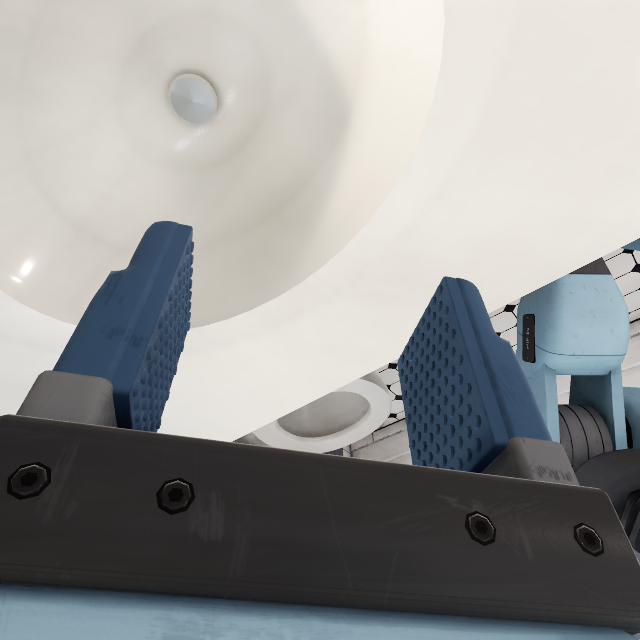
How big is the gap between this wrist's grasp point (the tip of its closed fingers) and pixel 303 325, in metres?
0.306

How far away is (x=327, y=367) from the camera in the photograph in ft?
1.578

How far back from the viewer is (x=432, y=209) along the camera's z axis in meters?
0.347

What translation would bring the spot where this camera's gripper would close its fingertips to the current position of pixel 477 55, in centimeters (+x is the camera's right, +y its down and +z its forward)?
(10.0, -15.8, 14.6)

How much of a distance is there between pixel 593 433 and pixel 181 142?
74.6cm

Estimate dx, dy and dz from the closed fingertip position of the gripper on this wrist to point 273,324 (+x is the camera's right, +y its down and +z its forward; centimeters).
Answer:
(-4.2, 0.9, 30.9)

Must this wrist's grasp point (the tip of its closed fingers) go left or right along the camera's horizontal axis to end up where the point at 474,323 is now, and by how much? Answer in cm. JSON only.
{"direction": "right", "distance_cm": 4.1}

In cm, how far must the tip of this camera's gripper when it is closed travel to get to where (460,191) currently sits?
24.9

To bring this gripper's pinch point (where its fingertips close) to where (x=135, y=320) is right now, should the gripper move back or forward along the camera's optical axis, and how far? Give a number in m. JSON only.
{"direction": "back", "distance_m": 0.045}

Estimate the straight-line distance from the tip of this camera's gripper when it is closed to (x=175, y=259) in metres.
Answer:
0.042

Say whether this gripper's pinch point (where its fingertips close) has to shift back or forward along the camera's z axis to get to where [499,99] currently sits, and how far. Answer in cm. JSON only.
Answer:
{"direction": "forward", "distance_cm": 16.0}

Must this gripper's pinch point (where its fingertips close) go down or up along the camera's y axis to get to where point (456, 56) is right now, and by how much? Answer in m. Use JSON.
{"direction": "up", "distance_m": 0.158}

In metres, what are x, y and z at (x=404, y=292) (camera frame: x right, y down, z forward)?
(0.076, -0.025, 0.407)

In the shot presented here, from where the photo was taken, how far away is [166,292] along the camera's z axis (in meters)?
0.095

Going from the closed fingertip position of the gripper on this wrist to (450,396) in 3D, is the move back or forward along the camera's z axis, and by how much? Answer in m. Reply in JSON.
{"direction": "back", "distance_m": 0.024}

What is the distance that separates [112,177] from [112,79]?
0.296ft

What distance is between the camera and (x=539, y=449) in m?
0.085

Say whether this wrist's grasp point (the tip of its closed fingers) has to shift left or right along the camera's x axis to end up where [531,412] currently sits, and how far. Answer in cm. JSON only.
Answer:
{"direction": "right", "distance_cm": 4.7}

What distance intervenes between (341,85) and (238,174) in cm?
13.7

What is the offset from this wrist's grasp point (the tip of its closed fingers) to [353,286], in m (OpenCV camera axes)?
(0.033, -0.025, 0.271)
